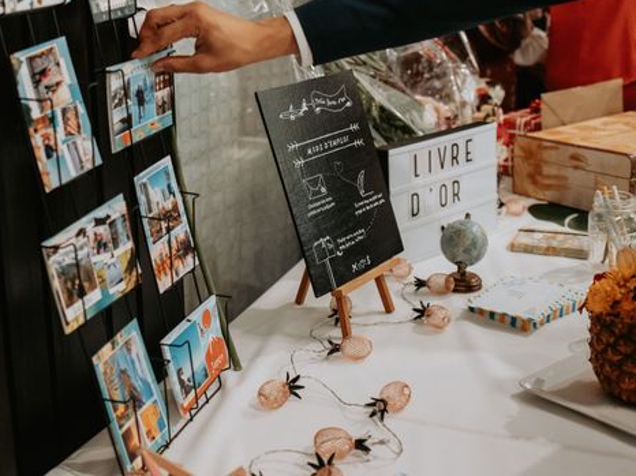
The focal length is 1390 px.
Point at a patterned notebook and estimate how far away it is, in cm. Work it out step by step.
Pixel: (526, 302)
Edge pixels: (468, 306), (583, 299)
Size in the image = √((583 − 468)² + (306 − 299)²) = 115 px
Actual size ≈ 17.0 cm
Depth = focal length × actual size ÷ size in the image = 1390 × 17.0 ÷ 115 = 205.5 cm
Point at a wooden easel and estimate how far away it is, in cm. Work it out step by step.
Pixel: (350, 288)
Edge pixels: (296, 304), (399, 262)
Size in the image = √((399 − 296)² + (304 − 262)²) = 111 px
Actual size ≈ 16.5 cm
Depth = focal length × actual size ÷ size in the image = 1390 × 16.5 ÷ 111 = 206.6 cm
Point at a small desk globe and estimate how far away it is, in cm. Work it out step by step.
Pixel: (464, 251)
Edge pixels: (467, 213), (467, 291)
Size in the image = 291 − 213 = 78 px
Actual size ≈ 12.1 cm
Depth = focal length × actual size ÷ size in the image = 1390 × 12.1 ÷ 78 = 215.6 cm
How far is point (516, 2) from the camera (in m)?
2.025
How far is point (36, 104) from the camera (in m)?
1.577
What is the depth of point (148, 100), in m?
1.788
